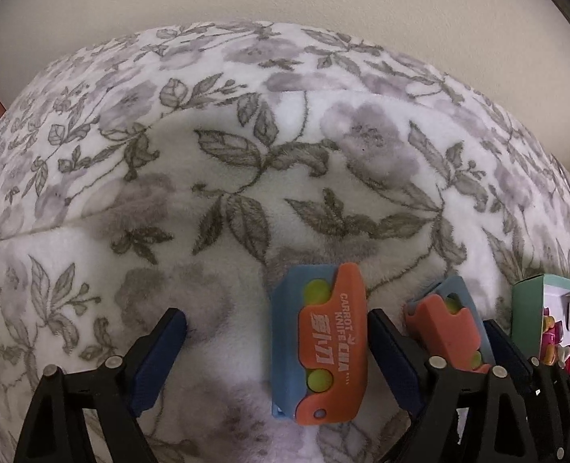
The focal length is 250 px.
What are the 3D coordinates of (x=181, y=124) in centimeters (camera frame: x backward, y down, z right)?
(-15.4, -7.8, -7.3)

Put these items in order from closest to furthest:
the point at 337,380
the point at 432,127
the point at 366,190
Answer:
the point at 337,380 < the point at 366,190 < the point at 432,127

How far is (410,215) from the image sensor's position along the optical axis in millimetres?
135

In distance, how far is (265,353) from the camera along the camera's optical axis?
0.106 metres

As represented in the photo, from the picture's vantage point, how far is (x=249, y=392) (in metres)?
0.098

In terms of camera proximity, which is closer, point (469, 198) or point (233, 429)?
point (233, 429)

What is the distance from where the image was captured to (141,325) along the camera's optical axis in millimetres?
106

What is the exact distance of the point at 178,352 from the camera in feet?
0.338

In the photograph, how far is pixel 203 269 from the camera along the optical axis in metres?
0.119

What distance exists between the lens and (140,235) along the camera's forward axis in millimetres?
122

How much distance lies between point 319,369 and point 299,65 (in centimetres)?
22.9

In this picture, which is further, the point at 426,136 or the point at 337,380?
the point at 426,136

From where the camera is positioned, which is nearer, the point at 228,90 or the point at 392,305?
the point at 392,305

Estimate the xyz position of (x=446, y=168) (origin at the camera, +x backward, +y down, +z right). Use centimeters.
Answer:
(-15.0, -4.8, 11.9)

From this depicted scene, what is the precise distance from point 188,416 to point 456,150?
0.252 metres

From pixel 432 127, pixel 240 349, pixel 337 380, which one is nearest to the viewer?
pixel 337 380

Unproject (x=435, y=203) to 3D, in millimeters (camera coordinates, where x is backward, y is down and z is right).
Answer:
(-139, -19, 98)

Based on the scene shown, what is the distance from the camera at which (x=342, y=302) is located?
9.6cm

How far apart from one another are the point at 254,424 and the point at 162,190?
0.455 feet

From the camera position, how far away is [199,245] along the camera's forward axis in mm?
123

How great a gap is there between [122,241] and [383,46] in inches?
12.89

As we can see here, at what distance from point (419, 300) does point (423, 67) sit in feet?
0.856

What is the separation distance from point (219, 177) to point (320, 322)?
97 mm
